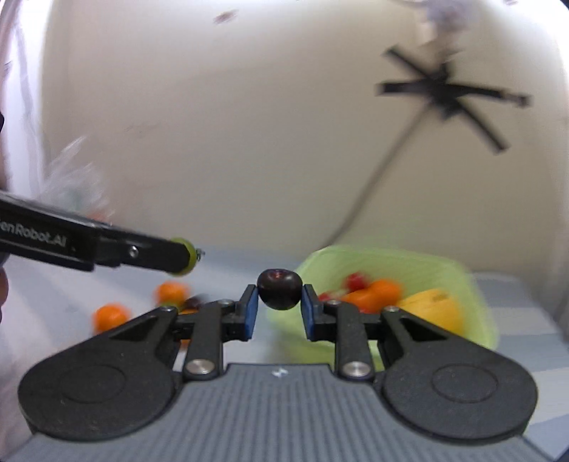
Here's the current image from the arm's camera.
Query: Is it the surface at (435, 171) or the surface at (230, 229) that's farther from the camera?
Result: The surface at (230, 229)
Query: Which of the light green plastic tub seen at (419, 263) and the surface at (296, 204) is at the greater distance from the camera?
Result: The surface at (296, 204)
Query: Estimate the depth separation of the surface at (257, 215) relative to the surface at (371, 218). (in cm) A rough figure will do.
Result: 6 cm
